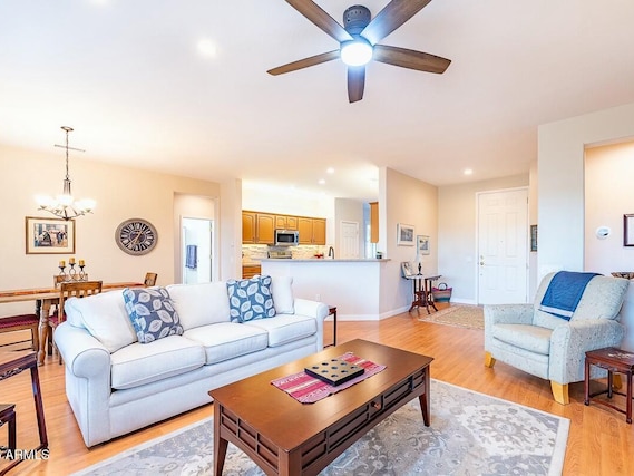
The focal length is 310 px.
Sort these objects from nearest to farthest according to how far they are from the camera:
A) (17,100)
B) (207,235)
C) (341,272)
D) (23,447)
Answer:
1. (23,447)
2. (17,100)
3. (341,272)
4. (207,235)

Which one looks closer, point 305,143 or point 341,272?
point 305,143

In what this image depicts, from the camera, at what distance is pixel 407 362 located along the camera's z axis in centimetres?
208

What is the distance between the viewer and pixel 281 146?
4387mm

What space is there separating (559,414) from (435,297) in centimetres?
449

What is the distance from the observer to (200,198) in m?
7.01

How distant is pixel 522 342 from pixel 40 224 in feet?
21.1

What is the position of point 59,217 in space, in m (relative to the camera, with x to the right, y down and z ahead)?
(-3.96, -0.31, 4.89)

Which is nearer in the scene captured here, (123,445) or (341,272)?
(123,445)

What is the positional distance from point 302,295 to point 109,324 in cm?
336

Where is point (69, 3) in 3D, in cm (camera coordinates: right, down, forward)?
(-144, -137, 185)

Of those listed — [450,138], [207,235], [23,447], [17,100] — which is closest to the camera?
[23,447]

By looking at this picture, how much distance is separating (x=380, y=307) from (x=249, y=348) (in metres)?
3.18

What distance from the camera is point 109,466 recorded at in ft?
5.89

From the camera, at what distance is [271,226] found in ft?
25.4

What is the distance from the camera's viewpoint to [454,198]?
6.88 meters

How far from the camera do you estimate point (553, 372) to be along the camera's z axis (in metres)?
2.45

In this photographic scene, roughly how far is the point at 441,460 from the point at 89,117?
14.6ft

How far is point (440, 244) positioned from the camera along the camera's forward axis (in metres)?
7.07

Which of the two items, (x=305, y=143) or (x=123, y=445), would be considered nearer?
(x=123, y=445)

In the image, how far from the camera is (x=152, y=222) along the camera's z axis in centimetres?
589

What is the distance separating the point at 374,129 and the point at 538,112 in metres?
1.71

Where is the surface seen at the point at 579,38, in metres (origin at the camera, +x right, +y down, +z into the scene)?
(1.77, -1.34, 2.03)
